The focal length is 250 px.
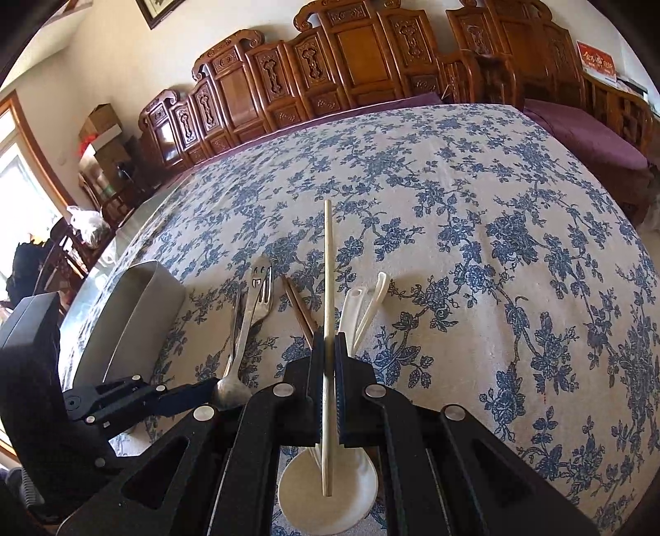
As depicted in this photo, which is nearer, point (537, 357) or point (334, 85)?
point (537, 357)

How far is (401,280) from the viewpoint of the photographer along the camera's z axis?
0.193 m

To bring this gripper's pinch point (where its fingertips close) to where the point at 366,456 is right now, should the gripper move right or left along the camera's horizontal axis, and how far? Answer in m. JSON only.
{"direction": "right", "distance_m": 0.019}

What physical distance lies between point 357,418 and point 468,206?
22.7cm

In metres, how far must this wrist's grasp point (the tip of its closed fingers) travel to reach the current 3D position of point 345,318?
0.055

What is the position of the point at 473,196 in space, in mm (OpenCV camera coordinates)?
(151, -85, 224)

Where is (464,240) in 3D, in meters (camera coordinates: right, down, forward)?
(0.116, -0.032, 0.195)

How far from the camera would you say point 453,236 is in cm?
20.3

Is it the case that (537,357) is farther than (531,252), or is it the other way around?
(531,252)

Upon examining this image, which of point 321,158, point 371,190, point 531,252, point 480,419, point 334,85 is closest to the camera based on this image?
point 480,419

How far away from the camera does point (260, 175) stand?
1.455 ft

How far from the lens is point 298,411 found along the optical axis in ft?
0.238

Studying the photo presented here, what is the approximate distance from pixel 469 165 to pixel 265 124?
4.082 ft

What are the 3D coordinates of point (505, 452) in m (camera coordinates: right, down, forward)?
(0.048, 0.047, 0.044)

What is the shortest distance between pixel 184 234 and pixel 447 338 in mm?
441

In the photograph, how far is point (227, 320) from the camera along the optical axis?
229mm

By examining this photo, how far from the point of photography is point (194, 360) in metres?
0.210

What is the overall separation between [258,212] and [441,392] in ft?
1.028

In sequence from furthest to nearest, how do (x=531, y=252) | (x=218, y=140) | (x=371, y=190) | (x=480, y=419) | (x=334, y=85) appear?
(x=218, y=140) > (x=334, y=85) > (x=371, y=190) > (x=531, y=252) > (x=480, y=419)

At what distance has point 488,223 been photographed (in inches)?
7.79

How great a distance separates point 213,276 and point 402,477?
0.949 ft

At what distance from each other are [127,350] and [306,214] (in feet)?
0.839

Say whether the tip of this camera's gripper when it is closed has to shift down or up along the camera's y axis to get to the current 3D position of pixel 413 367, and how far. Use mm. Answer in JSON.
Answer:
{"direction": "down", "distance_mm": 20}

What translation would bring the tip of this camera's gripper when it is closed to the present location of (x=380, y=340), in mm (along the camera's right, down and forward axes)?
(34, 6, 39)

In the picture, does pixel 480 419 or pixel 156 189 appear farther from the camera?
pixel 156 189

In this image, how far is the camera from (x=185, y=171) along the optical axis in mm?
1449

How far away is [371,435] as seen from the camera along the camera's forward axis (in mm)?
66
